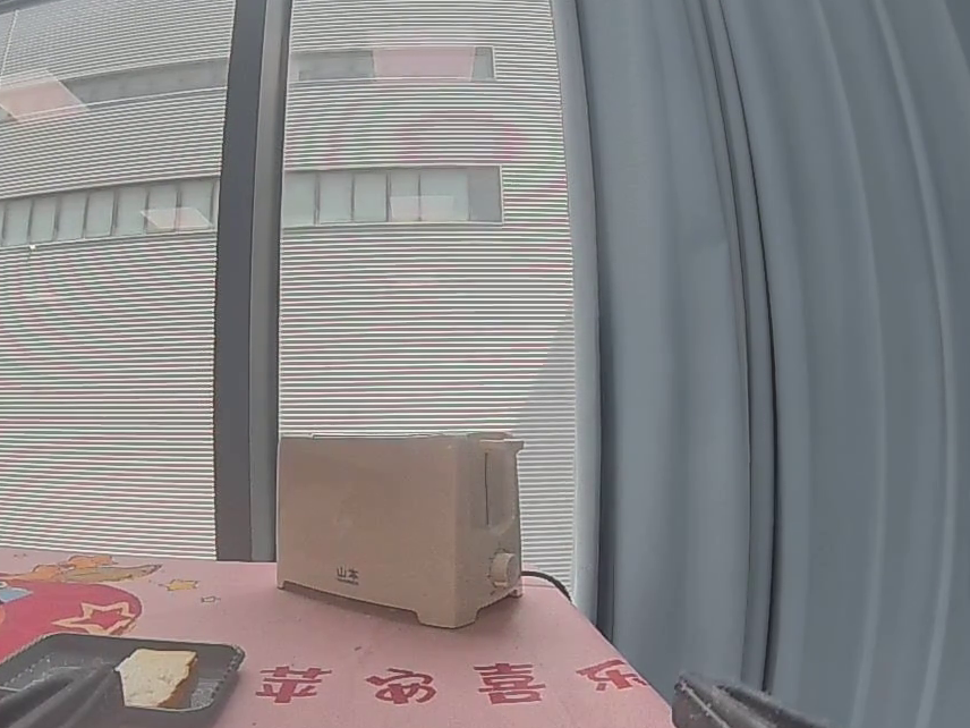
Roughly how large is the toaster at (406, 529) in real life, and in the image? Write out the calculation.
Physical span ~ 23.8 cm
Endpoints: (276, 531), (519, 529)
Span in the image = sqrt((519 - 276)**2 + (531 - 529)**2) = 243 px
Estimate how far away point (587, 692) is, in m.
0.34
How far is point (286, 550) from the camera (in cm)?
58.0
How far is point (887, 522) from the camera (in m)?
0.83
